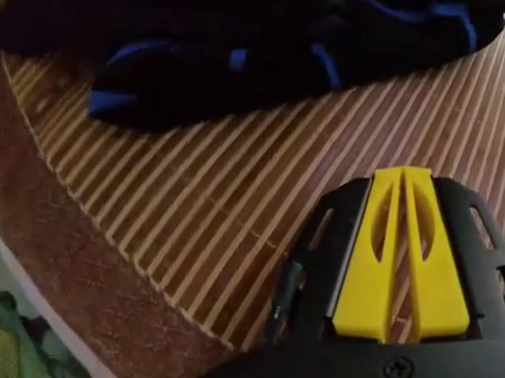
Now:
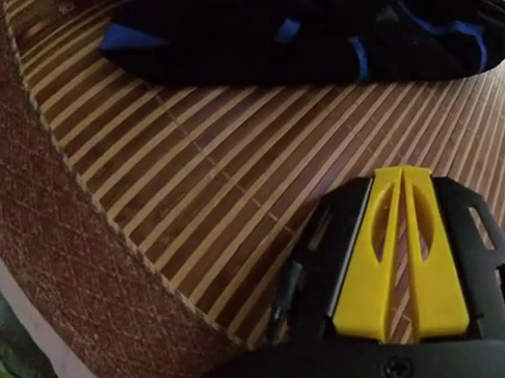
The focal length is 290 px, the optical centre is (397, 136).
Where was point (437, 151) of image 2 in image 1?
[430, 144]
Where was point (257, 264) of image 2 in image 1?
[245, 276]
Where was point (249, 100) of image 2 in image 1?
[230, 127]
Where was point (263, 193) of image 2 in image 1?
[246, 212]
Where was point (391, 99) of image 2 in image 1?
[373, 97]
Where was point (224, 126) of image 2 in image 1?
[208, 156]
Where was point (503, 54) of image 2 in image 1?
[498, 27]
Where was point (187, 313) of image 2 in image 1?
[186, 323]
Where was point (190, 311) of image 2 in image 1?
[188, 321]
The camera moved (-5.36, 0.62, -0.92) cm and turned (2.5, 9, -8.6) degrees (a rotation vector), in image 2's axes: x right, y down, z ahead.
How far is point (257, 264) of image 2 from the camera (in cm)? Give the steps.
Match in image 1: (245, 276)
Lens distortion: too large to triangulate
Depth ~ 14.7 cm
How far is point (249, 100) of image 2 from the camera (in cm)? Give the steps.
Match in image 1: (230, 127)
Lens distortion: too large to triangulate
Depth ~ 18.7 cm
